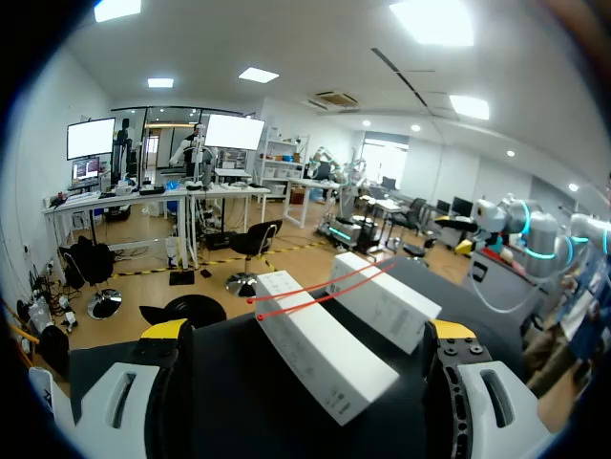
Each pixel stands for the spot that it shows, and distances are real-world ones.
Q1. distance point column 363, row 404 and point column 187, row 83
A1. Approximately 489.5cm.

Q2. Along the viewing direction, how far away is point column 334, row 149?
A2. Its depth is about 548.8cm.

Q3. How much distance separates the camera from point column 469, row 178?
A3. Close to 351.6cm.

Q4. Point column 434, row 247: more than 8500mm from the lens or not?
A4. No.

